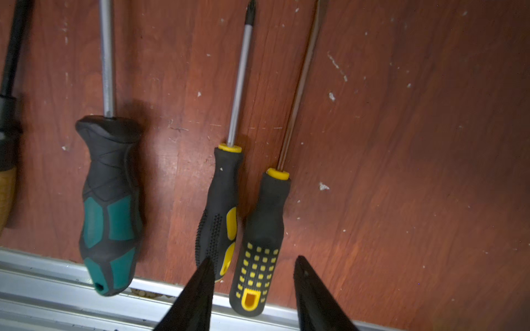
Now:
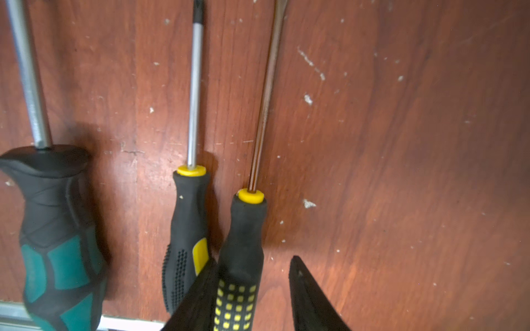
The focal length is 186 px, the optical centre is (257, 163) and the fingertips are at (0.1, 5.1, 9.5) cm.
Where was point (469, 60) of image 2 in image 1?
[465, 75]
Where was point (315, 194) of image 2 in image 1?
[330, 178]
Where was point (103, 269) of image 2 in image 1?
[142, 230]
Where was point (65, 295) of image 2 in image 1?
[115, 245]
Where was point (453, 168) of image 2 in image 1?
[446, 165]
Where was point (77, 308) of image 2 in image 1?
[123, 258]
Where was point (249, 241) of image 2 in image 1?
[275, 212]
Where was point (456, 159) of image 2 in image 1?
[450, 157]
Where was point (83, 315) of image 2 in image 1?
[125, 266]
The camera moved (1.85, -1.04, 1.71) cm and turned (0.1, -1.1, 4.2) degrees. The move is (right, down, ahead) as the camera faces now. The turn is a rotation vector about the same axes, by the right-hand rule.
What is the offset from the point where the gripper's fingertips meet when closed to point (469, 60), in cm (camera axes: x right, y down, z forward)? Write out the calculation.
Same point in image 1: (465, 75)
Lens distortion: small
Corrected for the turn = (465, 75) rotated by (-0.1, 1.1, -4.2) degrees = (466, 58)
Disparity in x = 466 - 469 = -3 px, too small to triangulate
Estimated depth: about 9.1 cm
Right of the camera: about 10.4 cm
Down from the camera: about -4.7 cm
Offset = (right, down, depth) - fingertips = (10.4, -4.7, 9.1) - (0.1, 5.1, 9.5) = (10.3, -9.8, -0.4) cm
If I closed now, would that point be between the fingertips? no
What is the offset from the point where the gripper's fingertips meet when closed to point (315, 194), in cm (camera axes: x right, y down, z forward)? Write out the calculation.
Same point in image 1: (330, 178)
Lens distortion: small
Corrected for the turn = (330, 178) rotated by (-0.1, 1.1, -4.2) degrees = (335, 173)
Disparity in y = 173 - 194 = -21 px
Pixels from centre = 173 - 163 = 10 px
Depth = (focal length * move down - pixels from centre * move ahead) / disparity = (186 * (-1.04) - 10 * 1.71) / (-21) = (-193.44 - 17.1) / (-21) = -210.54 / (-21) = 10.0 cm
Right of the camera: about 3.1 cm
Down from the camera: about 1.5 cm
Offset = (right, down, depth) - fingertips = (3.1, 1.5, 10.0) - (0.1, 5.1, 9.5) = (3.0, -3.6, 0.5) cm
If I closed now, would that point be between the fingertips? no
